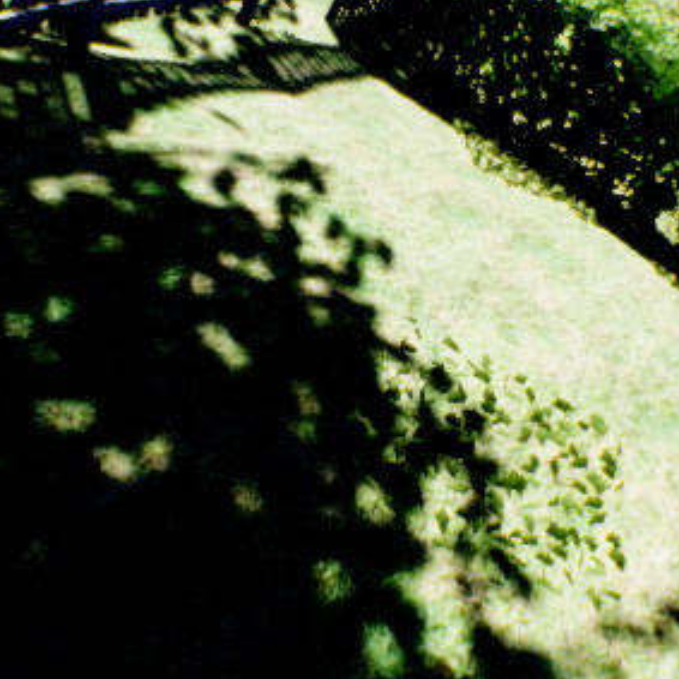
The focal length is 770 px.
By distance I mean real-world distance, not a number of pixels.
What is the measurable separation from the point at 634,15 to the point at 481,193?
132 inches

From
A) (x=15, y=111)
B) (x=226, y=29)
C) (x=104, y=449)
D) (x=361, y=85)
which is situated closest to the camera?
(x=104, y=449)

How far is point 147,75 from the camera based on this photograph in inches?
225

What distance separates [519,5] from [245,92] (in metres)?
4.14

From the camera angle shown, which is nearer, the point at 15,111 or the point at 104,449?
the point at 104,449

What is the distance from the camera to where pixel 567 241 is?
21.9 ft

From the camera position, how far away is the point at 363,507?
11.2ft

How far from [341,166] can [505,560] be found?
11.2 feet

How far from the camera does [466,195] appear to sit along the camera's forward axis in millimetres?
6580

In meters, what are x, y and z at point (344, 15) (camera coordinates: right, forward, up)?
(0.07, 9.86, 4.35)

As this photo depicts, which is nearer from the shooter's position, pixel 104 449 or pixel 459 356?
pixel 104 449

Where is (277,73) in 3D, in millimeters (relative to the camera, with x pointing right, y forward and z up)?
(-611, 7396, 2655)

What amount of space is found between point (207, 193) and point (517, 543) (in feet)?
9.15

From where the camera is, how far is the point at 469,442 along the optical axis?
12.7 feet

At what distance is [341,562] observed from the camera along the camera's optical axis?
10.3 feet

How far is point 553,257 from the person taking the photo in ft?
20.5

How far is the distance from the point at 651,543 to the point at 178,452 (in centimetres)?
240

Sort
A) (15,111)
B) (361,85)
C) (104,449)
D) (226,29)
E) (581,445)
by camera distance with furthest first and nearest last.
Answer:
(361,85) → (226,29) → (15,111) → (581,445) → (104,449)

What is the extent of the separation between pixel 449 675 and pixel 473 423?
1.44 m

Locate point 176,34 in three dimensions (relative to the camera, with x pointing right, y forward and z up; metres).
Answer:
(-1.53, 7.04, 2.89)

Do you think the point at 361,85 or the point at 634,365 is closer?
the point at 634,365

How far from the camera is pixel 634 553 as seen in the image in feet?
12.6

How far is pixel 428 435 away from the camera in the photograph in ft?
12.7
